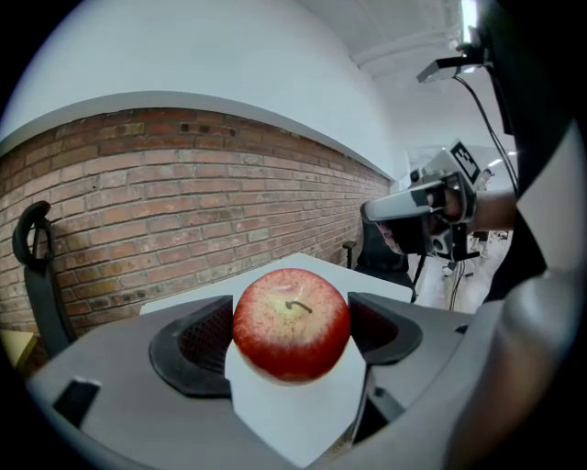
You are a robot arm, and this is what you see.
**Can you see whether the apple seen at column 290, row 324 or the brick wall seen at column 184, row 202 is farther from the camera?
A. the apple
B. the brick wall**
B.

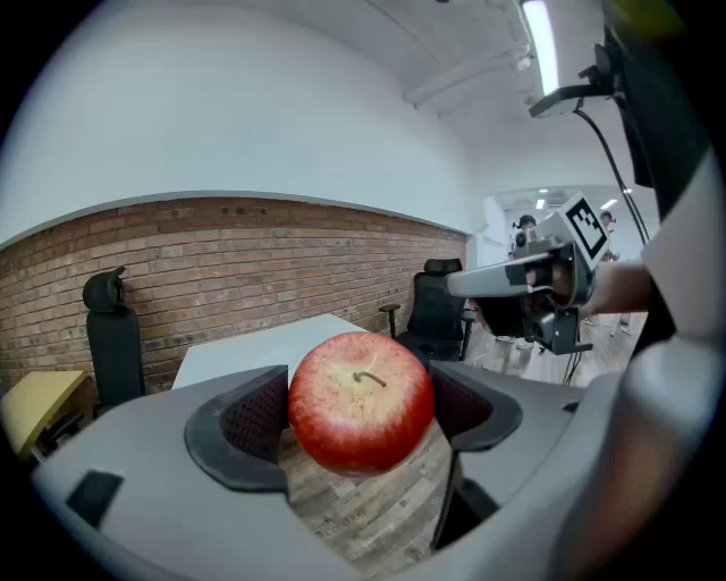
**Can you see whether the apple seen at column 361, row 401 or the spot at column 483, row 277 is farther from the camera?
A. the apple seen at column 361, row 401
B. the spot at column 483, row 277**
B.

